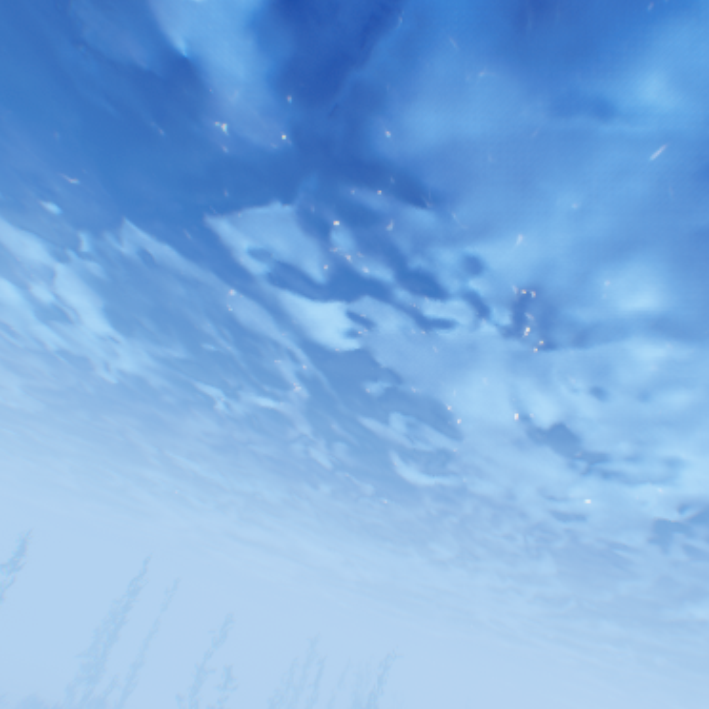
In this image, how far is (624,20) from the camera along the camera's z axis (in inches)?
256

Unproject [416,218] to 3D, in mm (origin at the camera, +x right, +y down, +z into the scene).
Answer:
(1137, -2426, 10619)

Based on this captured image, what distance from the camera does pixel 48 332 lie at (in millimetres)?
22295

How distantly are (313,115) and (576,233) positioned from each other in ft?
15.0

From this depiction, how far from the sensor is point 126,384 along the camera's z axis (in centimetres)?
2433

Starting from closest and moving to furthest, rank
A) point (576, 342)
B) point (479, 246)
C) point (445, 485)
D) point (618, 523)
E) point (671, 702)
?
point (479, 246), point (576, 342), point (618, 523), point (445, 485), point (671, 702)

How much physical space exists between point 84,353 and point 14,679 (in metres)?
34.5

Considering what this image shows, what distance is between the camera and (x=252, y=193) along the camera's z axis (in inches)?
461

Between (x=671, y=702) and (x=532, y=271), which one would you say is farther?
(x=671, y=702)

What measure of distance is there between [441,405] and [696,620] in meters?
19.4

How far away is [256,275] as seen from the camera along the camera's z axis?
46.6 feet

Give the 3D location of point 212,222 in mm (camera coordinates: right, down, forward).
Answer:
(-2863, -2784, 13008)

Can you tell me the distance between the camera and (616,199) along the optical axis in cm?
864

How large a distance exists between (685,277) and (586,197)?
2.31 metres

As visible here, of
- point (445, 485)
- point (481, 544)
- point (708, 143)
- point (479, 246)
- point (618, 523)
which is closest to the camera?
point (708, 143)

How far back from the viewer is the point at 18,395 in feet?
103

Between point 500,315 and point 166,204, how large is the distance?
7.25m

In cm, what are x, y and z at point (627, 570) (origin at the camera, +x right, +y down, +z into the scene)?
(1098, 859, 2351)

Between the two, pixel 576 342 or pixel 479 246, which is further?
pixel 576 342

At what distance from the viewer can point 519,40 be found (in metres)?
7.20

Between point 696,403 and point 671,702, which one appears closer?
point 696,403

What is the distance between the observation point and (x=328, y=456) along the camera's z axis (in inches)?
934

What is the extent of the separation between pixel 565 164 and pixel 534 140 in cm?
60
